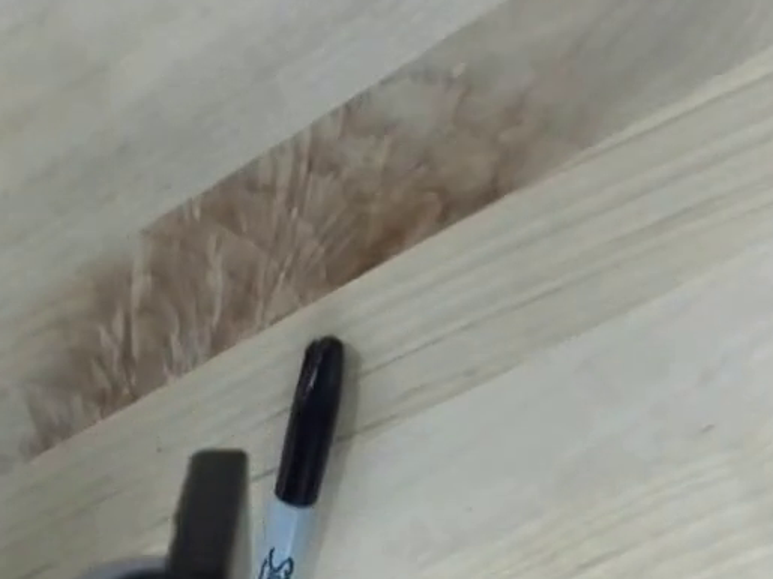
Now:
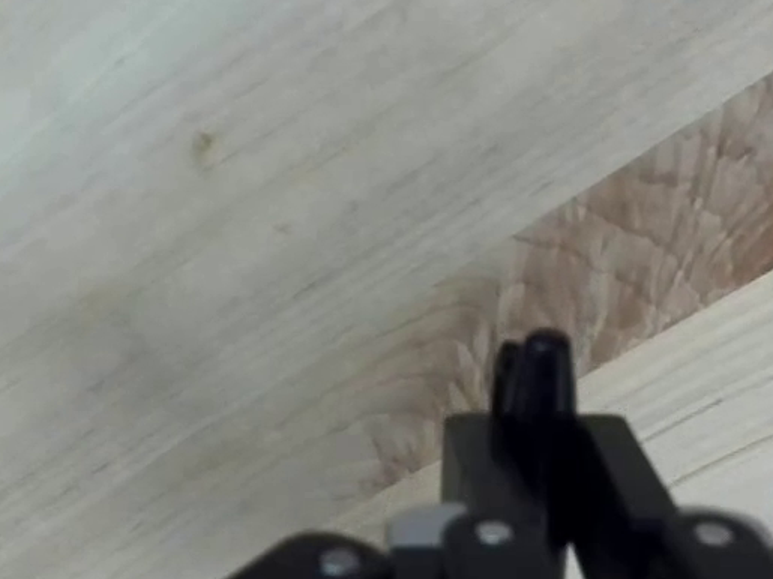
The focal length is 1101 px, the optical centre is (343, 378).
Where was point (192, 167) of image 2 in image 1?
out of view
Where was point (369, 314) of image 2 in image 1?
[22, 293]
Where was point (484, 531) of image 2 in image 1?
on the gripper
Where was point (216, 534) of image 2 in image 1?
out of view
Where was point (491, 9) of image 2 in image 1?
[114, 25]
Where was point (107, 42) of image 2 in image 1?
out of view
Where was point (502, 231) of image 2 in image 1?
[131, 226]
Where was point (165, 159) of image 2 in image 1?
out of view
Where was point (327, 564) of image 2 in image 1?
on the gripper
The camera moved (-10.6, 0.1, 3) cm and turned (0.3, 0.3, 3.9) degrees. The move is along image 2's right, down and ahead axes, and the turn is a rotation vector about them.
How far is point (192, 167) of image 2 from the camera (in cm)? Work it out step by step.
Same point in image 1: out of view, so can't triangulate
Depth by eye ≈ 29.6 cm
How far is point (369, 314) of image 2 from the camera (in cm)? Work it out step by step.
Same point in image 1: (22, 293)
Lens distortion: small
Corrected for the turn = (22, 293) rotated by (-0.3, -0.3, -3.9) degrees = (11, 321)
Parallax in x = 11 − 369 = -358 px
Pixels from centre = 11 − 343 = -332 px
Depth = (focal length × move right − pixels from centre × move ahead) / parallax = (1101 × (-10.6) − (-332) × 3) / (-358) = (-11670.6 − (-996)) / (-358) = -10674.6 / (-358) = 29.8 cm
